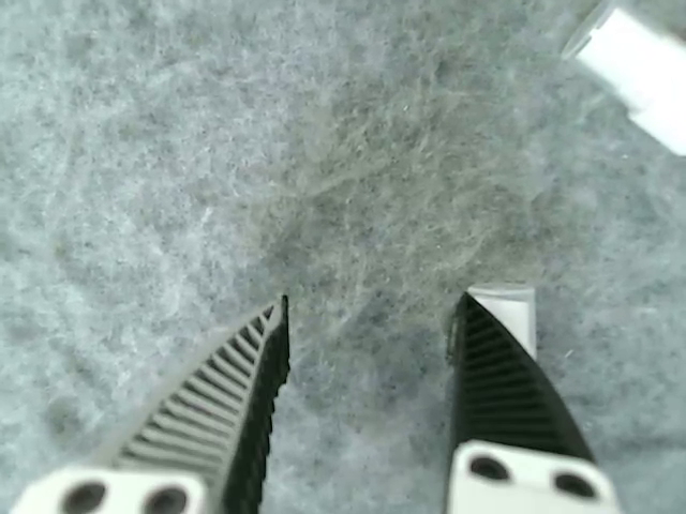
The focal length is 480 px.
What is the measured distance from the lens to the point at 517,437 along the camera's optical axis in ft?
0.273

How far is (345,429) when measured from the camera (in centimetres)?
13.5

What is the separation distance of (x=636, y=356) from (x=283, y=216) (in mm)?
104

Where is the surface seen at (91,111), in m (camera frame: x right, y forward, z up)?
(-0.064, 0.125, 0.038)

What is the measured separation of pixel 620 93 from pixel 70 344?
0.524ft

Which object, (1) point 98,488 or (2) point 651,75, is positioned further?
(2) point 651,75

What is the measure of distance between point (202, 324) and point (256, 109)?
5.9cm

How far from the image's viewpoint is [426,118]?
125 mm

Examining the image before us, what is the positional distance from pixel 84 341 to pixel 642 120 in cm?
15.9

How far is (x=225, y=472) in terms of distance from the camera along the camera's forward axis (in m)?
0.076

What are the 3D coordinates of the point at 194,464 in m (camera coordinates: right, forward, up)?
(-0.023, 0.077, -0.033)

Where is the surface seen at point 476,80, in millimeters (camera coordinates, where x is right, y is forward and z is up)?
(35, 124, 46)

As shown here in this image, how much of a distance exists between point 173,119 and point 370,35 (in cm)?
5.5

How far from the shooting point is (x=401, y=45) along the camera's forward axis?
0.123 meters

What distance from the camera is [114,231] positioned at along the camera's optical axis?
12.8 cm

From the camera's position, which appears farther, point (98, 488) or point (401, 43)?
point (401, 43)

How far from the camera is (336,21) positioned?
0.122 metres

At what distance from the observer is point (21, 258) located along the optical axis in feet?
0.423

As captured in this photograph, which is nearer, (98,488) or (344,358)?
(98,488)

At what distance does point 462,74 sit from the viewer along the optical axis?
0.408ft

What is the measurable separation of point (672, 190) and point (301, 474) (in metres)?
0.127
